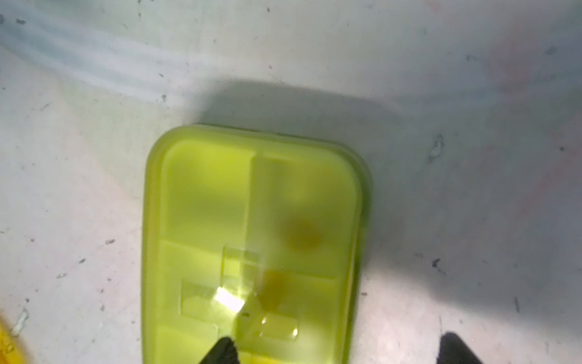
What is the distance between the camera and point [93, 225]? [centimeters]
Point [93, 225] sits about 14.5 cm away.
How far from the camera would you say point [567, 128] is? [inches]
I'd say 3.4 in.
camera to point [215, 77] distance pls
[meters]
It's about 0.117 m away.
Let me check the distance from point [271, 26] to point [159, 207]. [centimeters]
Around 7.2 cm, point to point.
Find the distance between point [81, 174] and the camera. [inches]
The depth is 5.6 in.
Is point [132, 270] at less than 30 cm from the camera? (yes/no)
Yes
